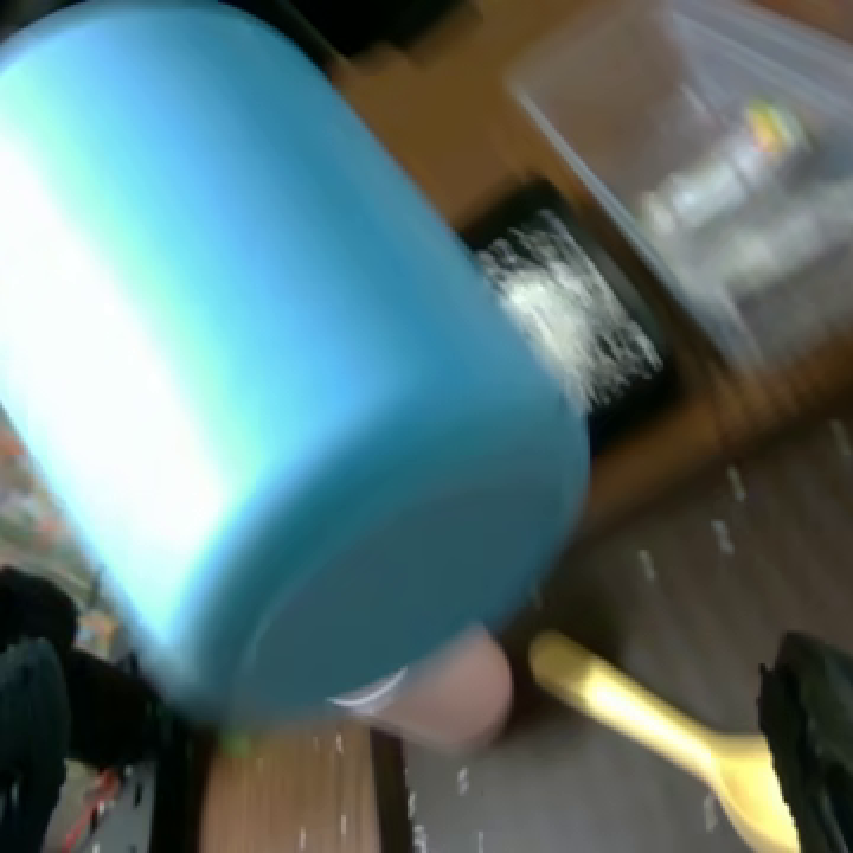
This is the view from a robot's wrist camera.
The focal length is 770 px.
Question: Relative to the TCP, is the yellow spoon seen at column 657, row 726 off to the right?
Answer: Yes

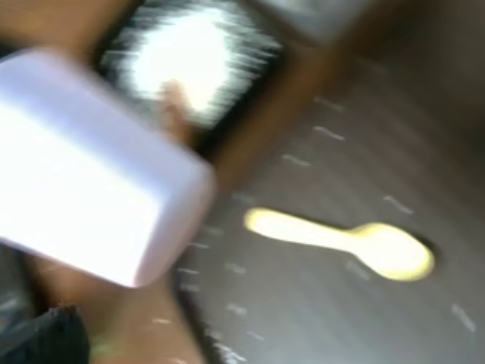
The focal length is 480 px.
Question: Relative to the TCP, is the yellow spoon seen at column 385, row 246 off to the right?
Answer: Yes

